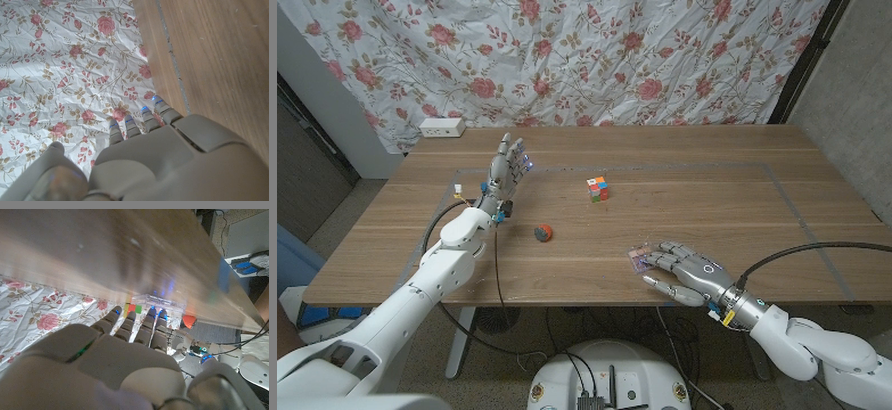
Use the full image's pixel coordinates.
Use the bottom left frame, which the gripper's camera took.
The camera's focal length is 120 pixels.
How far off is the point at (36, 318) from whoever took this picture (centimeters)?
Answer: Approx. 63.6 cm.
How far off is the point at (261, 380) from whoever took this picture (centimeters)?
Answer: Approx. 32.9 cm.
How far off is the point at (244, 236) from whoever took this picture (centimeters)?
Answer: Approx. 91.1 cm.
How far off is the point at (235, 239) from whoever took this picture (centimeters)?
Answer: Approx. 96.2 cm.
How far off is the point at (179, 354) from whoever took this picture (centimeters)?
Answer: Approx. 52.5 cm.
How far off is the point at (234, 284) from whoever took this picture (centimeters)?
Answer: Approx. 10.7 cm.
